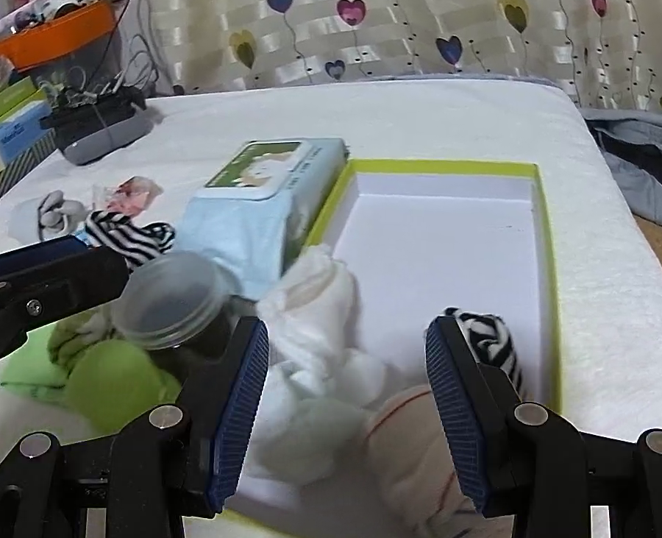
Input: What's the depth of point [197, 529] in this frame, in cm? Number only.
Output: 20
Input: Find the real distance, not the image one, between point [446, 198] and point [151, 273]. (Unit: cm) Number only.
Output: 23
Input: how far away is point [555, 313] from point [96, 320]
(Unit: cm) Number only.
Output: 28
